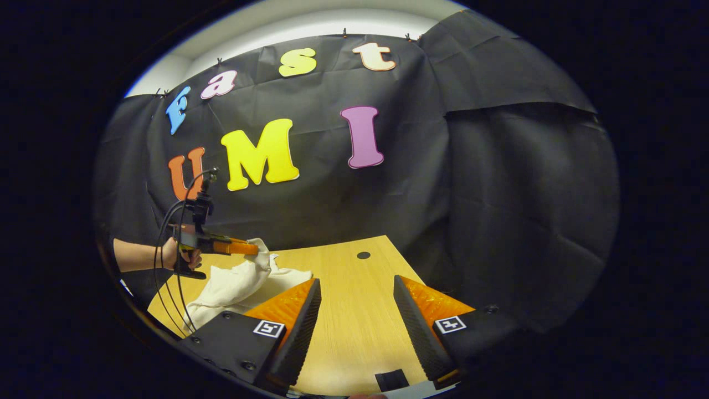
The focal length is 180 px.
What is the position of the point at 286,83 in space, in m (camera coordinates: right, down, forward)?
(-0.325, -0.653, 0.611)

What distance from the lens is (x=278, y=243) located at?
2.551ft

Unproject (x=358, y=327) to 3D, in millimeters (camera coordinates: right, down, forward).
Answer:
(9, 336, 330)

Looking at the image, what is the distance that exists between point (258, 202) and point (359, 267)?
52.9cm

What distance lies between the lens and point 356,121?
695 millimetres

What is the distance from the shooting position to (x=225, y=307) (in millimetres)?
340

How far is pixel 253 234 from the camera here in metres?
0.745

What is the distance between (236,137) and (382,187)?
2.392 ft

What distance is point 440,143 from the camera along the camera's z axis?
2.426ft

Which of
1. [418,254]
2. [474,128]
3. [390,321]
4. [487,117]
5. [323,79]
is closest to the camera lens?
[390,321]

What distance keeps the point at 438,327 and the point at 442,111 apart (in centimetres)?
97.9

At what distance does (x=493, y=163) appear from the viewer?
1.673ft

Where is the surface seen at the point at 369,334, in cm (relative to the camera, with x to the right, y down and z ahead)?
(3.3, 33.9, 30.4)

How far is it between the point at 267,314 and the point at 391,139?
31.69 inches

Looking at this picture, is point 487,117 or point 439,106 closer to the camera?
point 487,117

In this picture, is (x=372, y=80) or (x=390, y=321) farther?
(x=372, y=80)

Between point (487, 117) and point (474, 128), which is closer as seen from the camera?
point (487, 117)

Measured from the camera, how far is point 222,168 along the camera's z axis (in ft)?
2.106

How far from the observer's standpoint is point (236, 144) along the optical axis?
0.632 metres

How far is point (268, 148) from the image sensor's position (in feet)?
2.181

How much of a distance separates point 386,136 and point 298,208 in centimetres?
53.0

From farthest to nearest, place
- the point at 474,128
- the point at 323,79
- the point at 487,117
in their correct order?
the point at 323,79, the point at 474,128, the point at 487,117

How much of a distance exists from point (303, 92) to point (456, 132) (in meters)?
0.728
